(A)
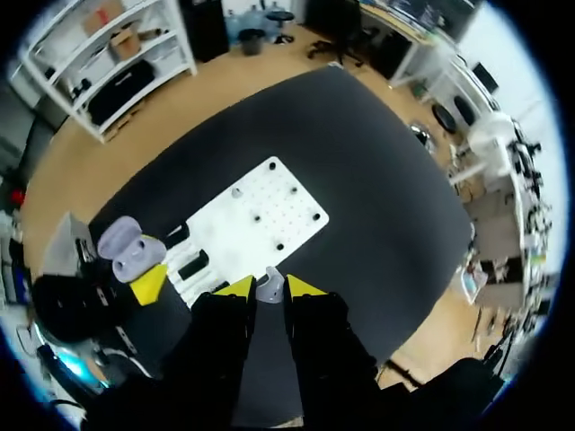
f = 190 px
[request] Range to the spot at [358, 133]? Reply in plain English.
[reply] From the lens, the spot at [358, 133] is about 38.0 cm away.
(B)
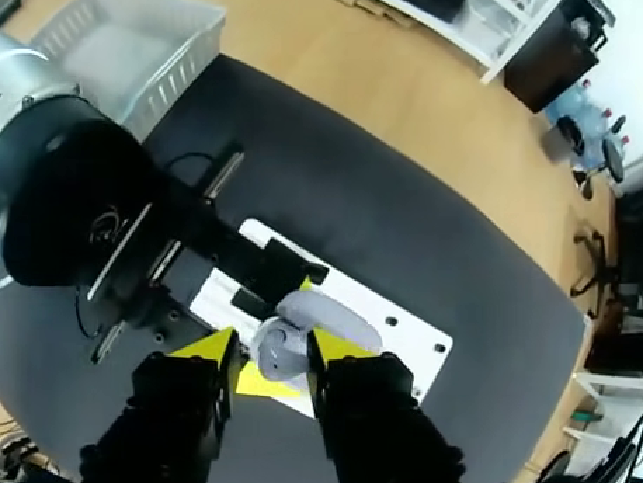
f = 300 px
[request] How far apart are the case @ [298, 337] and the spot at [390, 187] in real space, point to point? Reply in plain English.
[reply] Going straight from the case @ [298, 337] to the spot at [390, 187] covers 28.7 cm.
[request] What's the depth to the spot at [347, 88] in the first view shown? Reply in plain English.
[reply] The distance from the camera to the spot at [347, 88] in the first view shown is 41.8 cm.
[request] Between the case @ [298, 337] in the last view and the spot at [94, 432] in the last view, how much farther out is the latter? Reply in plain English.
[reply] The depth of the spot at [94, 432] in the last view exceeds that of the case @ [298, 337] in the last view by 11.5 cm.
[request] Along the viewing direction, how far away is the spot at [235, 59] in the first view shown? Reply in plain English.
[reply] Along the camera's viewing axis, the spot at [235, 59] in the first view shown is 146.3 cm out.
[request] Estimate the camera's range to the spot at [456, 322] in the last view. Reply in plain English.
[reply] The spot at [456, 322] in the last view has a depth from the camera of 35.5 cm.
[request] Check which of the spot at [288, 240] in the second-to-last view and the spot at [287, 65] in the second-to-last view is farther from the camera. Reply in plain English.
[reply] As for the spot at [288, 240] in the second-to-last view and the spot at [287, 65] in the second-to-last view, the farther away is the spot at [287, 65] in the second-to-last view.
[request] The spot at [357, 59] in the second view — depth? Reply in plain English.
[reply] The camera sees the spot at [357, 59] in the second view at a depth of 131.6 cm.
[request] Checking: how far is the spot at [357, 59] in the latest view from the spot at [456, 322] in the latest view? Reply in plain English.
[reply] distance from the spot at [357, 59] in the latest view to the spot at [456, 322] in the latest view is roughly 140.9 cm
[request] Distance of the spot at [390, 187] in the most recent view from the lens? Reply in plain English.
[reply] The spot at [390, 187] in the most recent view has a depth from the camera of 36.7 cm.
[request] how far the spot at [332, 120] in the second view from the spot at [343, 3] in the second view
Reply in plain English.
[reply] distance from the spot at [332, 120] in the second view to the spot at [343, 3] in the second view is roughly 165.5 cm
